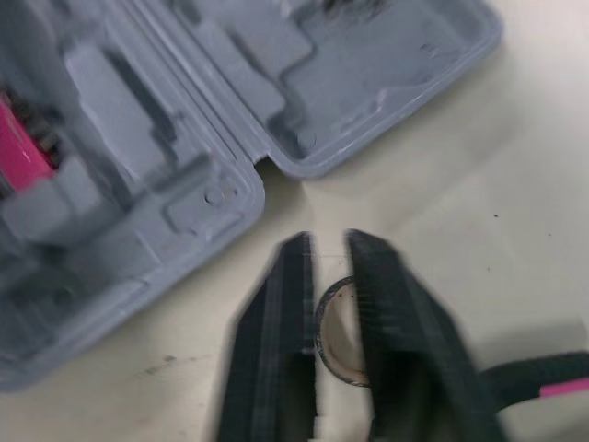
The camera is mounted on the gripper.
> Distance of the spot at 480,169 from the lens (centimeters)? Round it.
17 cm
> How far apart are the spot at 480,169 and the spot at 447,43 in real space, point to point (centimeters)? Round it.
7 cm
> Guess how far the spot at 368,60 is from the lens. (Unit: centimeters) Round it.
18 cm
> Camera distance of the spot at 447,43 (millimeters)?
177 mm
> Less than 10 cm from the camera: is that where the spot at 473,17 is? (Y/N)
N
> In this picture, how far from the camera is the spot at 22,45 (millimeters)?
161 mm
